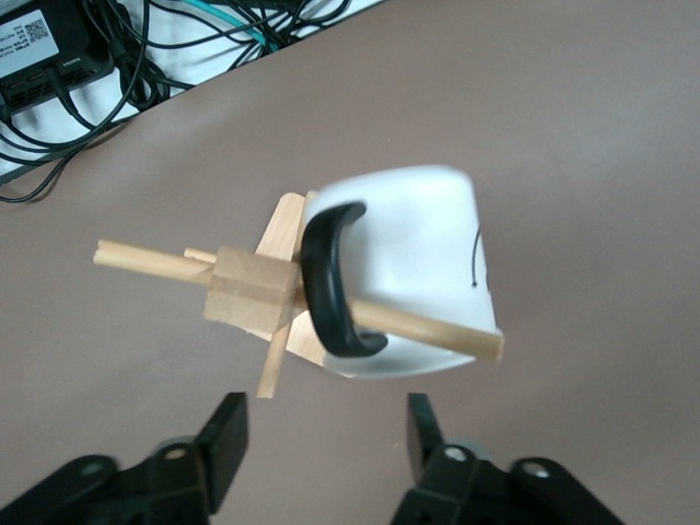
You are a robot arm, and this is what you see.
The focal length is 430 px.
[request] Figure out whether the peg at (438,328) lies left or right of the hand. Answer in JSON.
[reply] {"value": "right"}
